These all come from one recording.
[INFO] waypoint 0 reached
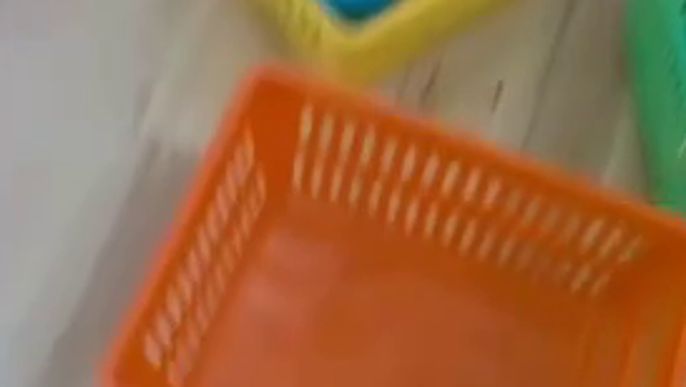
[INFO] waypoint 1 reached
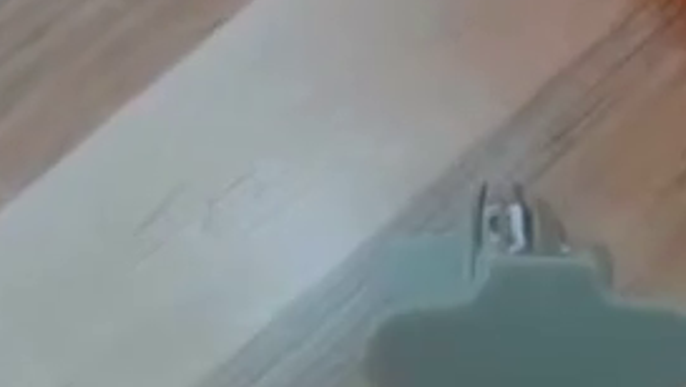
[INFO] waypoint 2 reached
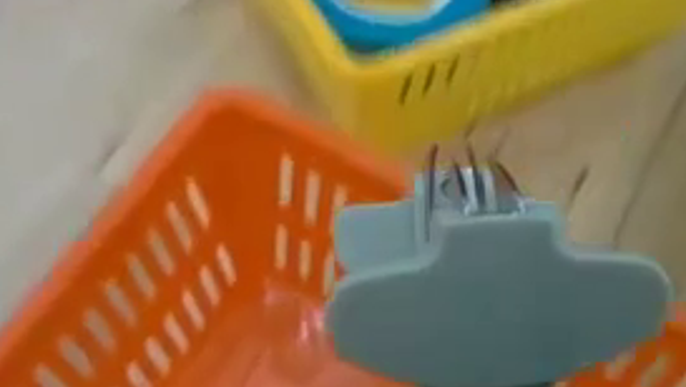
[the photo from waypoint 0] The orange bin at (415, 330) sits 28 centimeters from the camera.
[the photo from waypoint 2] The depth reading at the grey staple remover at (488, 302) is 9 centimeters.
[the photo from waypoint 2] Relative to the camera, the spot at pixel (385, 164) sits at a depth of 17 centimeters.
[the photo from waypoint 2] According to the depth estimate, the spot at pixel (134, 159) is 24 centimeters from the camera.
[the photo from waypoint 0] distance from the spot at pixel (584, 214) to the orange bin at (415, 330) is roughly 7 centimeters
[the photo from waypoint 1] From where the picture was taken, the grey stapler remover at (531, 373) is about 9 centimeters away.
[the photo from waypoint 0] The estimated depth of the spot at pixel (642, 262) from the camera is 26 centimeters.
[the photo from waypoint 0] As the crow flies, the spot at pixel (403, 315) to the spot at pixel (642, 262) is 8 centimeters.
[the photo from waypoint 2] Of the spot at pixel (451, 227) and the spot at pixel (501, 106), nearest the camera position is the spot at pixel (451, 227).
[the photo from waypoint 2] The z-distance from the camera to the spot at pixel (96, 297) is 16 centimeters.
